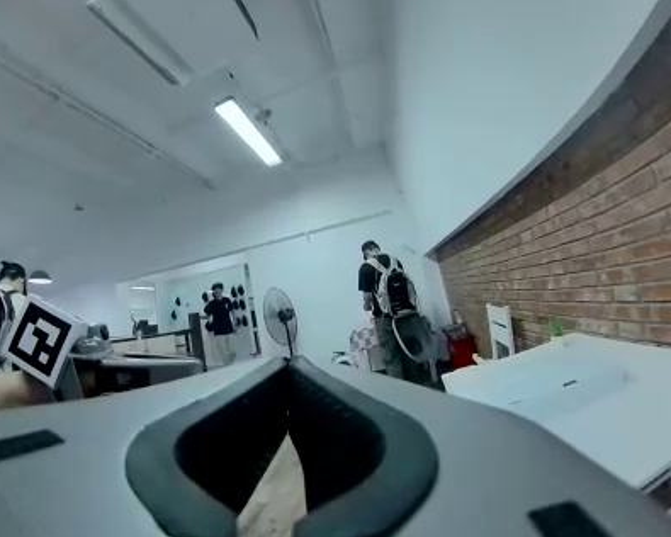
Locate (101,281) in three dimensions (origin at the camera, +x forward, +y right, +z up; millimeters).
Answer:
(3856, -4610, -396)

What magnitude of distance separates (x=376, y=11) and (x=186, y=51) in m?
1.47

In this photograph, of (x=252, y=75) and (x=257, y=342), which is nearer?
(x=252, y=75)

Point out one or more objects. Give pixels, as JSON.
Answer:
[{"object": "table", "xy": [614, 395]}]

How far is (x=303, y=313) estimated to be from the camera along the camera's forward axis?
3.57 m

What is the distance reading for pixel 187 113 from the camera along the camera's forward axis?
220.6 centimetres

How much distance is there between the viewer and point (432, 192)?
2.09 meters

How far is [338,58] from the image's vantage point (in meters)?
1.87

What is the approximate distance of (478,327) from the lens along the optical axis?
2.19m

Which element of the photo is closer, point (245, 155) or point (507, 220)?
point (507, 220)

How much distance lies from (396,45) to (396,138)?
1.23m

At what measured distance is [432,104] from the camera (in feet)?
4.58

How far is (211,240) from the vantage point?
3.82 metres

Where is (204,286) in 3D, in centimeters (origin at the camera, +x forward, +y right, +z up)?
(395.1, -217.4, -34.0)

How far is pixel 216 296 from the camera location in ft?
12.65

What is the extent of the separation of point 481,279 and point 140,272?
5165 millimetres

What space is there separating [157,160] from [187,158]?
440 mm
